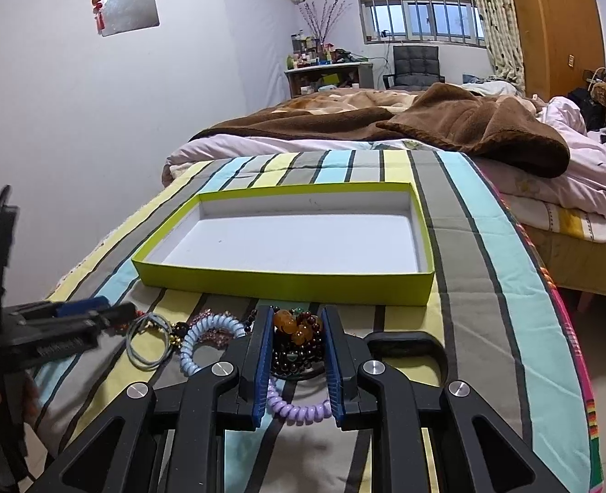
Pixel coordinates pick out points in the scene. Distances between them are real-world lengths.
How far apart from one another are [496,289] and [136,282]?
14.05 inches

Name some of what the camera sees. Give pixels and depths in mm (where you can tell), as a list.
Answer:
- beaded bracelet (297, 335)
- green tray (283, 286): 216 mm

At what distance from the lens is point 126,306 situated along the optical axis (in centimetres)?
20.4

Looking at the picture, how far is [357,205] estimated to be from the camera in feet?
1.047

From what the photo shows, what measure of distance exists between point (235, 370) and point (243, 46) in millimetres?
2336

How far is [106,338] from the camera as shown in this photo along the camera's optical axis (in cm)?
20.7

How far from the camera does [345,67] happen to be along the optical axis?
2197 millimetres

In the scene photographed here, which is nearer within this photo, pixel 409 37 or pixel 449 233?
pixel 449 233

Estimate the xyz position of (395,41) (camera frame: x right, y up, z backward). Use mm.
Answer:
(905, 1959, -2062)

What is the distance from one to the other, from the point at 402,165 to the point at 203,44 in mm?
1753

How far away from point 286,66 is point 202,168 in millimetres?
2306

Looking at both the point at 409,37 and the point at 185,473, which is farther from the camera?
the point at 409,37

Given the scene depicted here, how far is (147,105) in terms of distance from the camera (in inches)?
47.80

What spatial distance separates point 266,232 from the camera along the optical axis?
311 millimetres

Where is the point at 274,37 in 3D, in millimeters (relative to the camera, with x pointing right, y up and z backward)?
(-247, 1890, -2019)

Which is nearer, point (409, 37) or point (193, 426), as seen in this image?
point (193, 426)

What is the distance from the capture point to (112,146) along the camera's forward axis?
3.618 feet

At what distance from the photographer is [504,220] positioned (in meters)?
0.255
